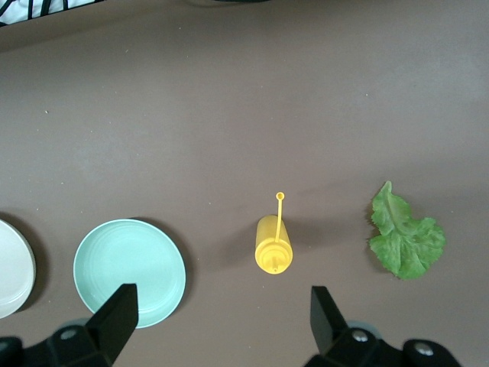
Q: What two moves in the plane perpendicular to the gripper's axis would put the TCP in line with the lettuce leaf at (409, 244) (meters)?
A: 0.290 meters to the right; 0.079 meters down
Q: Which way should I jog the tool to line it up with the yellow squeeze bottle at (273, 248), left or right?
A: right
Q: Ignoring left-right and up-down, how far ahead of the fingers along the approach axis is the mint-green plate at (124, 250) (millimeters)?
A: 356 millimeters
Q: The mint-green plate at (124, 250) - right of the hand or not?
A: nope
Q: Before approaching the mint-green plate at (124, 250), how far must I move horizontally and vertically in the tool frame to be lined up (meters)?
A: 0.203 meters to the left; 0.099 meters down
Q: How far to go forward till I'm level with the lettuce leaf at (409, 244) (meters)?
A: 0.322 meters
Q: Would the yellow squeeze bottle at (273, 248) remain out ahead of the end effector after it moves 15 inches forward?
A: nope
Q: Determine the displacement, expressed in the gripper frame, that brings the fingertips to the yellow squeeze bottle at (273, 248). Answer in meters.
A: 0.047 meters to the right; 0.044 meters down; 0.200 meters forward
